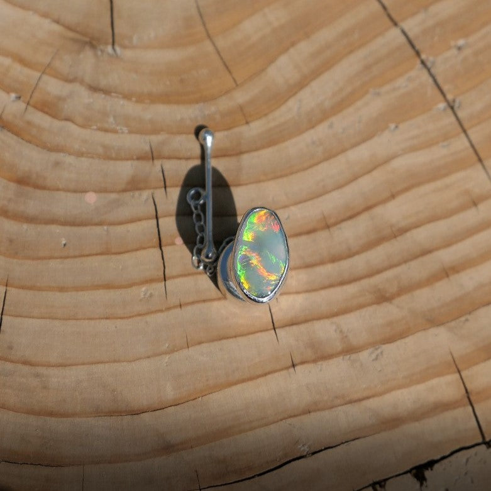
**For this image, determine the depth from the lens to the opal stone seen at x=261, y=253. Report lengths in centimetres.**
11.5 cm.

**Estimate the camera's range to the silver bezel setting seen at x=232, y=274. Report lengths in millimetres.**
113 mm.

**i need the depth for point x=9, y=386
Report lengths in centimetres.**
10.6 cm.

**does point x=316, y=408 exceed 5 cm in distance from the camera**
Yes.

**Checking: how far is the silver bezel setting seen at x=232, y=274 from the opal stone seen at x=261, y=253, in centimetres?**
0.5 cm.

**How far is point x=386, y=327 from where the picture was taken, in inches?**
4.5 in.

